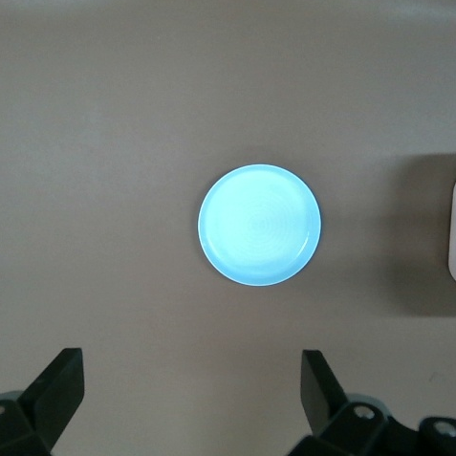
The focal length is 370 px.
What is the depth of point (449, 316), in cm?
59.2
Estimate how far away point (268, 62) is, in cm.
55.2
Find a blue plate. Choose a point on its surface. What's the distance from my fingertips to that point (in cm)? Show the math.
Where the fingertips would meet: at (192, 370), depth ≈ 16.4 cm
Blue plate: at (259, 226), depth ≈ 57.6 cm
Forward = object depth − fingertip depth = 57.6 − 16.4 = 41.2 cm
Right of the fingertips ≈ 7.9 cm
Down from the fingertips ≈ -6.9 cm
Straight-line distance = √(forward² + right² + down²) = √(41.2² + 7.9² + (-6.9)²) = 42.5 cm
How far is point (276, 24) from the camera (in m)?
0.545
